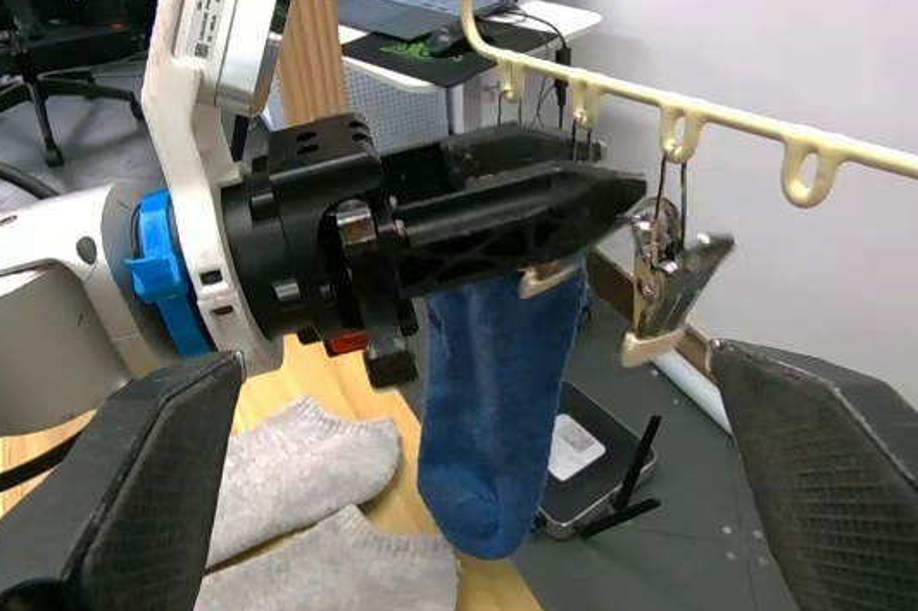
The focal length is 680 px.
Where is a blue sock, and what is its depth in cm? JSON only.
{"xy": [499, 346], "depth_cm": 21.8}
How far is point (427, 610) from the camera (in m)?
0.306
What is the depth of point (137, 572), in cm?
6.7
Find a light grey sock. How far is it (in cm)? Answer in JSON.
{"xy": [308, 463], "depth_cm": 36.8}
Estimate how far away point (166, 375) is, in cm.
8.9
